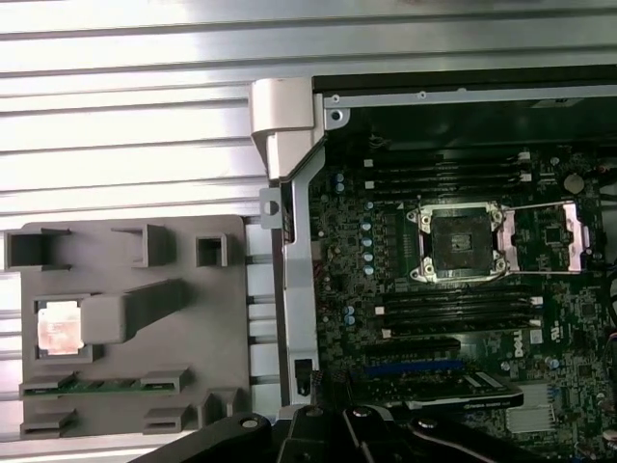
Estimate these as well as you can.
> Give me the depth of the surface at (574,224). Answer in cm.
Approximately 31.3 centimetres
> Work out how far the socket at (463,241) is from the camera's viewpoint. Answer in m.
Approximately 0.364 metres
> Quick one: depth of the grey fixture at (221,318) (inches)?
Approximately 14.7 inches
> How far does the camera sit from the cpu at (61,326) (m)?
Approximately 0.354 metres
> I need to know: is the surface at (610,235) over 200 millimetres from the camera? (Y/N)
Y
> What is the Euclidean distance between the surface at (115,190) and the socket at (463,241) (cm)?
Approximately 34.5 centimetres
